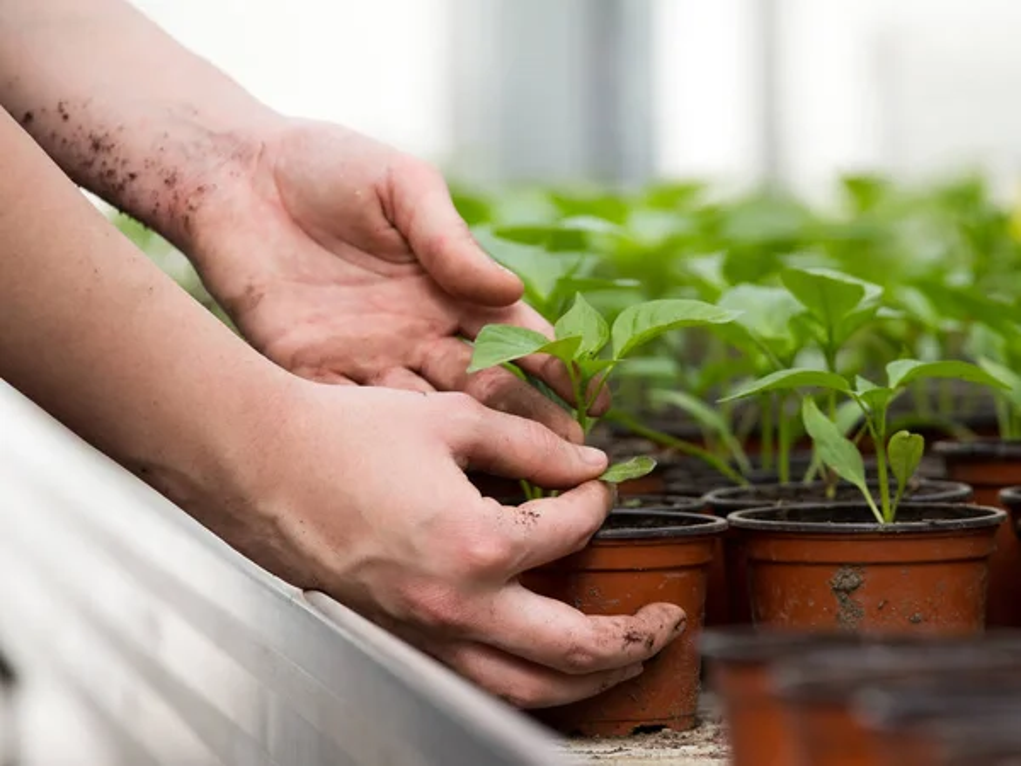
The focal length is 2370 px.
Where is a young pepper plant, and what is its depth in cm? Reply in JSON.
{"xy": [877, 421], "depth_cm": 85.1}
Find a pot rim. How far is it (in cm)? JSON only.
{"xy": [873, 526], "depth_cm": 78.3}
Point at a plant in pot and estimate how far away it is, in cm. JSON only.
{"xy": [628, 533], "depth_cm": 79.8}
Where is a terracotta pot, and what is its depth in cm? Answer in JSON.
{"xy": [868, 567], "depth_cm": 78.6}
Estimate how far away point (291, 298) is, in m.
0.957
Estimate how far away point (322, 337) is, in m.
0.943
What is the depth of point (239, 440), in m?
0.774
